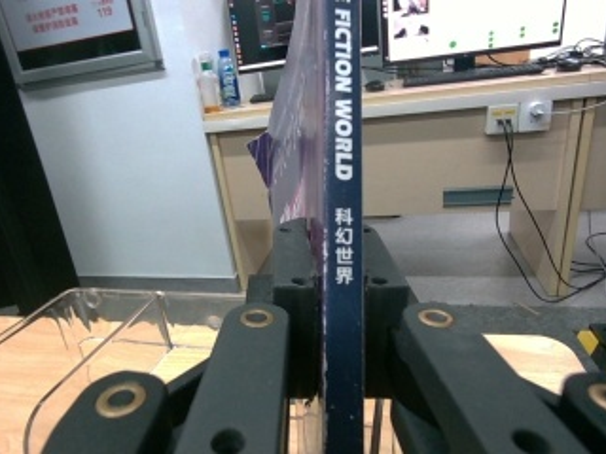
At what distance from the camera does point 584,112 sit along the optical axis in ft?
4.007

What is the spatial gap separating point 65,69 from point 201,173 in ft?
2.035

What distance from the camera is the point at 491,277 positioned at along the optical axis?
1626 millimetres

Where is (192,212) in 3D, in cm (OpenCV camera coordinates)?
(-44.4, -5.7, 162.7)

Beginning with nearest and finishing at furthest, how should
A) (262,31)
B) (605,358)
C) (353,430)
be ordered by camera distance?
(353,430)
(605,358)
(262,31)

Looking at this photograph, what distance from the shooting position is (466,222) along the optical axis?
2.088 m

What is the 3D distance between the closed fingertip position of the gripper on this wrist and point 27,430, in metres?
0.171

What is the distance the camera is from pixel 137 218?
5.508 feet

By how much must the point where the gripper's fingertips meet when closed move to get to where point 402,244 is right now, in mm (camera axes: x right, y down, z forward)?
(461, 76, 1842)

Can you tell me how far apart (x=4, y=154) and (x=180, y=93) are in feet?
2.162

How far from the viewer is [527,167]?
1.311 m

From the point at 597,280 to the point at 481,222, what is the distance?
1.987ft

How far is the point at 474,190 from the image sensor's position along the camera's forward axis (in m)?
1.361

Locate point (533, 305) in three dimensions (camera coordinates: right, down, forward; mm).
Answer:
(797, 273, 1454)

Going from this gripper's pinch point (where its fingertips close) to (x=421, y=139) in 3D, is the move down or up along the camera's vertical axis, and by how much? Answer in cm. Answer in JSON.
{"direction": "up", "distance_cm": 28.9}

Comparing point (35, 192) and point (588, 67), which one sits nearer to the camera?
point (588, 67)

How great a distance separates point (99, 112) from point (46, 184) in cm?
33.4

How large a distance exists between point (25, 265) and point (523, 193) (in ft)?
5.869

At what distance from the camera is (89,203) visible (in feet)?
5.525

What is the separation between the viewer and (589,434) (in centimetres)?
5.4

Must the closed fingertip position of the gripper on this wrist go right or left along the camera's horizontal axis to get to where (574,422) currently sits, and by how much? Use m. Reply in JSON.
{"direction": "right", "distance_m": 0.033}

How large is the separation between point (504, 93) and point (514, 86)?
2.19 inches

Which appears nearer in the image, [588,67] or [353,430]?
[353,430]

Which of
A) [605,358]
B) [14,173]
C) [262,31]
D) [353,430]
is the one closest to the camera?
[353,430]

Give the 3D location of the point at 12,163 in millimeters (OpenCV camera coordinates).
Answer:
(-1039, -227, 1413)

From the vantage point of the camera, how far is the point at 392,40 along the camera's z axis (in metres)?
1.544
